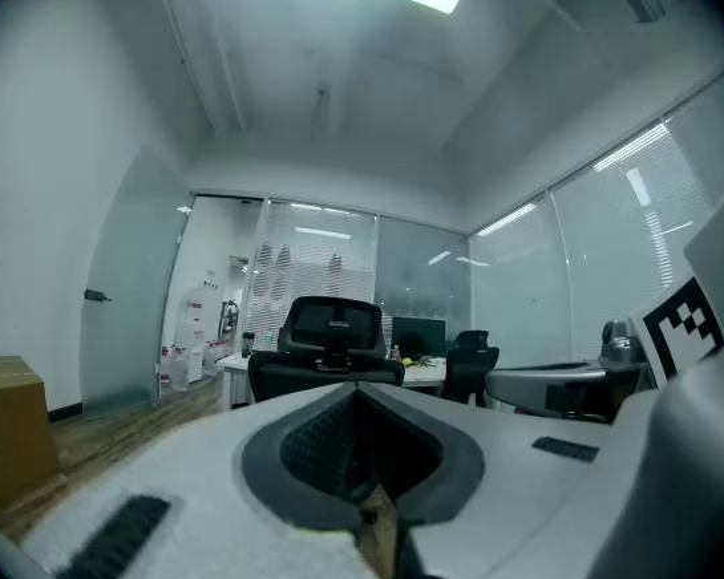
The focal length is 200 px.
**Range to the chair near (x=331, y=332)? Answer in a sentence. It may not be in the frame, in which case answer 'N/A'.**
In camera coordinates, the chair near (x=331, y=332) has a depth of 0.54 m.

